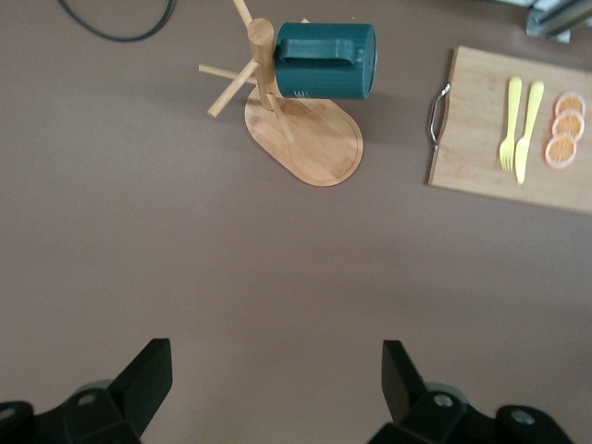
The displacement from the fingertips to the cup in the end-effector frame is 41 millimeters right, 212 millimeters up and 217 millimeters forward.
